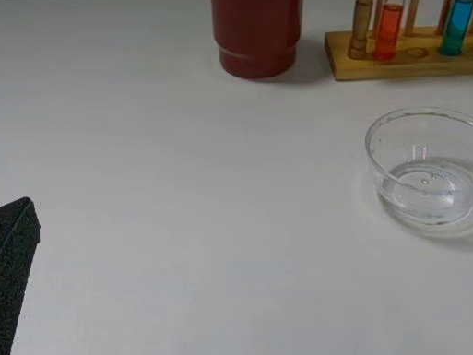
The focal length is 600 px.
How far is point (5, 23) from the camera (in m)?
0.624
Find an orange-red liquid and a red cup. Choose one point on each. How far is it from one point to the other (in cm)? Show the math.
Orange-red liquid: pixel (392, 9), depth ~ 49.6 cm
Red cup: pixel (240, 5), depth ~ 47.8 cm
Difference in the image plane ~ 12.8 cm
Depth difference = 49.6 - 47.8 = 1.8 cm
Straight-line distance = sqrt(difference in the image plane**2 + depth difference**2) = sqrt(12.8**2 + 1.8**2) = 12.9 cm
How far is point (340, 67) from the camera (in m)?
0.508
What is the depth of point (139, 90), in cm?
51.5
